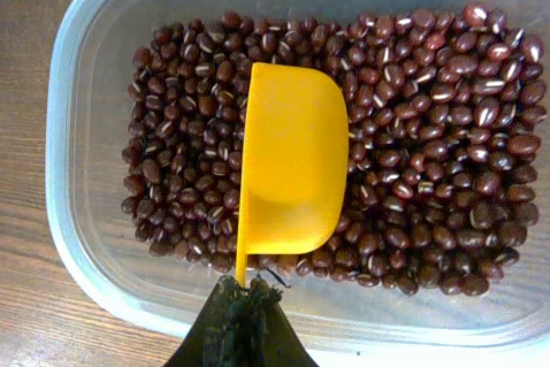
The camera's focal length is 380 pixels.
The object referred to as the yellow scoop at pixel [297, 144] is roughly 2 in long.
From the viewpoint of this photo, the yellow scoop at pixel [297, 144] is 4 in away.
